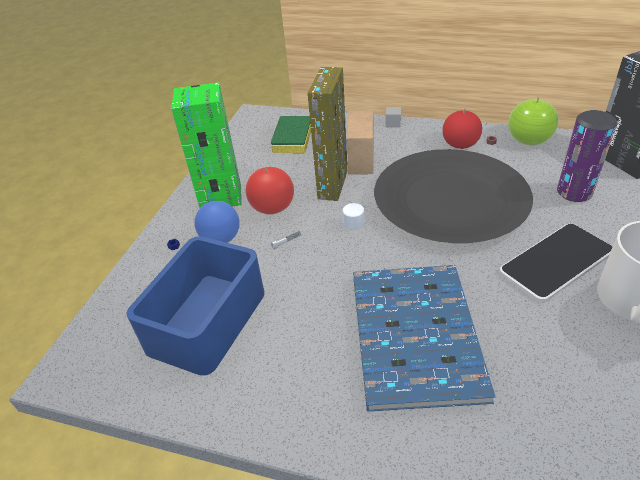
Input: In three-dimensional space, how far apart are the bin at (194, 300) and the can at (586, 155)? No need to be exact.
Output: 59 centimeters
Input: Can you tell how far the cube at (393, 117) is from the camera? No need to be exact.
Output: 102 centimeters
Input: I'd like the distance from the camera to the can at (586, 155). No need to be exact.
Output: 77 centimeters
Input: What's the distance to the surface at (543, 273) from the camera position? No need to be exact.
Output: 72 centimeters
